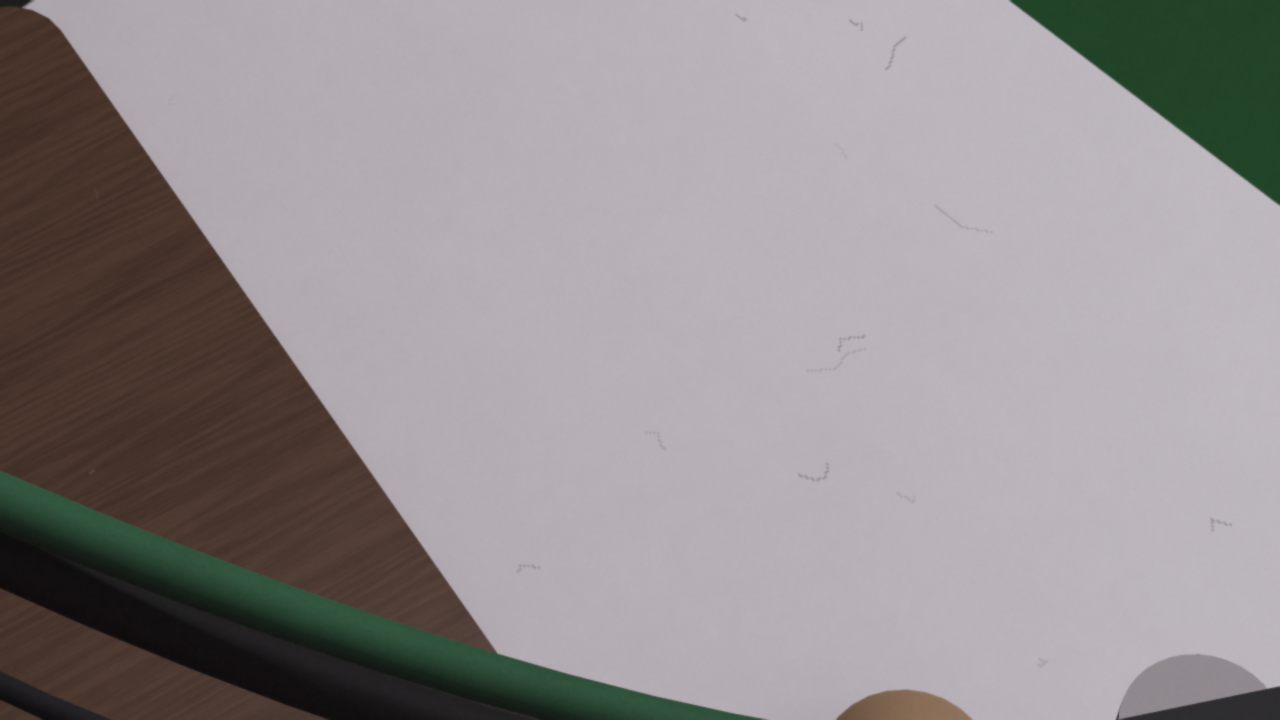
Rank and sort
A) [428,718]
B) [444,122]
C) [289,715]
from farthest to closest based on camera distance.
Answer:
1. [444,122]
2. [289,715]
3. [428,718]

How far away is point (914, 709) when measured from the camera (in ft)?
2.26

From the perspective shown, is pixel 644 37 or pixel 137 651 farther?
pixel 644 37

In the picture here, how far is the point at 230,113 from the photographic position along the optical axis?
81.4cm

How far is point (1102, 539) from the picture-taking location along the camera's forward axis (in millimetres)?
755

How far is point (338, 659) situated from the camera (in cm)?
51.5

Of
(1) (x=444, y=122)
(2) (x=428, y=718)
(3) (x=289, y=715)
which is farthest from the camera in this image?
(1) (x=444, y=122)

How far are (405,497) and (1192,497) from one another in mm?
183

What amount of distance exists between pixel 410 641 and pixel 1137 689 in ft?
0.38

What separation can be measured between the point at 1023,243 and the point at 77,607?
1.193 feet

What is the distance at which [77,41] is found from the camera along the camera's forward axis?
0.82 m

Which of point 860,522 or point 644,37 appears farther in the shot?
point 644,37

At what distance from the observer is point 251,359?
77.5 centimetres

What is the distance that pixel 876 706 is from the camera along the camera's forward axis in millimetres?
692

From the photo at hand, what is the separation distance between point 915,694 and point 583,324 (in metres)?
0.14

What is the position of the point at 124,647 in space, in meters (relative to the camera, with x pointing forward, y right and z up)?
(0.734, -0.116, -0.065)

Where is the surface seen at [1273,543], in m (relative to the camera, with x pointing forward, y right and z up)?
(0.755, 0.147, -0.043)

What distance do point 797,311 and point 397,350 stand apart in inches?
3.81

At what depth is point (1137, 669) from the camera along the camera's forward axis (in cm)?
73.8

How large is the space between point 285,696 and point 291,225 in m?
0.30

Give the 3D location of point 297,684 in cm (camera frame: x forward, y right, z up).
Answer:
(50.9, -5.3, -5.1)

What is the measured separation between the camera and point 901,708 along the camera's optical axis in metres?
0.69
